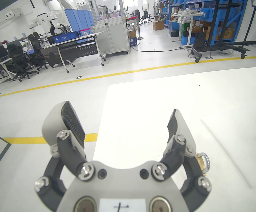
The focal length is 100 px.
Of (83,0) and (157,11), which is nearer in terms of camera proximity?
(83,0)

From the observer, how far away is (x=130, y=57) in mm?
2633

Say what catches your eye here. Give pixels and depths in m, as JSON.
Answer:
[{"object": "matching label", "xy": [122, 208], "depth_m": 0.045}]

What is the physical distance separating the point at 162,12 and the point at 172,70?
4773mm

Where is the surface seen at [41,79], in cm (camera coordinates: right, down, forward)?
(-238.9, -71.4, 257.8)

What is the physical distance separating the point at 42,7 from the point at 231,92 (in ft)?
14.848

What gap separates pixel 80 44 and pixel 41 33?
5.715 ft

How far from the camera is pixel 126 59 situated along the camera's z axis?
8.426ft

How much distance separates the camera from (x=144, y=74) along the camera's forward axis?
190.7 cm

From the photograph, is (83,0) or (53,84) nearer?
(53,84)

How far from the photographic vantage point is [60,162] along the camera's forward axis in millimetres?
76

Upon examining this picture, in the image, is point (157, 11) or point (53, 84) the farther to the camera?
point (157, 11)

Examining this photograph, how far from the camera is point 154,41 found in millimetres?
3380

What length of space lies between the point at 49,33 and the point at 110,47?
1889mm

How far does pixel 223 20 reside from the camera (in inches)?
72.88

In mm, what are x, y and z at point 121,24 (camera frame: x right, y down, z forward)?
(-181, -2098, 2497)

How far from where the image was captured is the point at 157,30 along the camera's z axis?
4719 millimetres

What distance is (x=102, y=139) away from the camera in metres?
0.316
